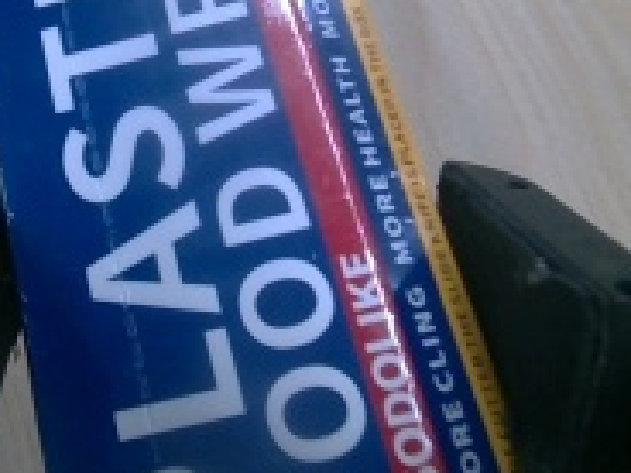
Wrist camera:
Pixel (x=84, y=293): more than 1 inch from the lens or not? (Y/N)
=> Y
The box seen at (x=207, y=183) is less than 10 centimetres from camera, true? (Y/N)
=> Y
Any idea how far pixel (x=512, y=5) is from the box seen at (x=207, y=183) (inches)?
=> They're about 4.3 inches apart.
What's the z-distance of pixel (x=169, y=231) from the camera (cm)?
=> I'd estimate 7.3 centimetres.
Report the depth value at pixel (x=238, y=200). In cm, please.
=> Roughly 7.4 centimetres.
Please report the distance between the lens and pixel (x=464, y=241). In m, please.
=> Maybe 0.087 metres.
